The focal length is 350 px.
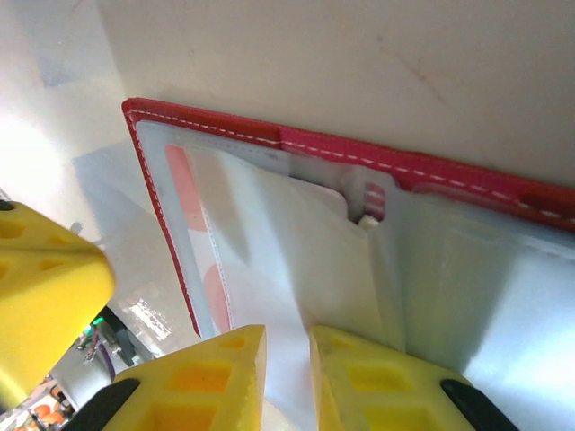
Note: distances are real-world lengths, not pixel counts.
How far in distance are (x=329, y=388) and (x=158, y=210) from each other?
0.082 meters

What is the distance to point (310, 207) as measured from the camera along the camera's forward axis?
0.072 metres

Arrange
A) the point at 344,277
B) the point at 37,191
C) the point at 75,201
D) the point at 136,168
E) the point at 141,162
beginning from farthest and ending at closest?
the point at 37,191, the point at 75,201, the point at 136,168, the point at 141,162, the point at 344,277

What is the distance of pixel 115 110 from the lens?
0.395ft

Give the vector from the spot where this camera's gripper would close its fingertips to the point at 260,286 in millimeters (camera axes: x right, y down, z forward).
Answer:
(-9, -13, 6)

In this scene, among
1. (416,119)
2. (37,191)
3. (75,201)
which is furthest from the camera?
(37,191)

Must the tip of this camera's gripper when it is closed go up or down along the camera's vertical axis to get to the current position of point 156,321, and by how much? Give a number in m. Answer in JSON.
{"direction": "down", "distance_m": 0.034}

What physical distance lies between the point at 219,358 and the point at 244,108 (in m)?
0.053

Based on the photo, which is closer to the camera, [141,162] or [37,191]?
[141,162]

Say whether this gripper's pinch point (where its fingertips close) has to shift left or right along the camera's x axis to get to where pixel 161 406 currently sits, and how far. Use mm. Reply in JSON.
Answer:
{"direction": "left", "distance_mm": 22}

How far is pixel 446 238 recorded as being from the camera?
5.7 centimetres

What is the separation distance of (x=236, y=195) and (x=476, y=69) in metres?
0.057

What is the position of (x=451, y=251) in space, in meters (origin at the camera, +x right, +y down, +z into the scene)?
(0.027, 0.006, 0.057)

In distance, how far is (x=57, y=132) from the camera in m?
0.177

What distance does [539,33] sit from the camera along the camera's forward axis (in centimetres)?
3.9

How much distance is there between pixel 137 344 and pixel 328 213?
0.312 metres

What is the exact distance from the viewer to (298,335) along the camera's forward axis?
9.9 centimetres

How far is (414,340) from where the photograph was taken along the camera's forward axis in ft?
0.237

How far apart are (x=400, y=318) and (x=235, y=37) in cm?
6.5

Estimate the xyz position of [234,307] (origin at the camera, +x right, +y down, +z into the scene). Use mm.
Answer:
(-17, 31, 117)

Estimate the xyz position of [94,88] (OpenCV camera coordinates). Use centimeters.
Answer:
(-6.7, -4.5, 12.3)

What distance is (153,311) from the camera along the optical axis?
0.219 meters

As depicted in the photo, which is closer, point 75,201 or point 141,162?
point 141,162

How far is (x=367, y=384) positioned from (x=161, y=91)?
8.9 cm

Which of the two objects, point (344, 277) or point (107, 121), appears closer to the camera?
point (344, 277)

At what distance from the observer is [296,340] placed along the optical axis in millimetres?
101

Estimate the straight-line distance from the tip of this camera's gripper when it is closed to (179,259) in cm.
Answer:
5.4
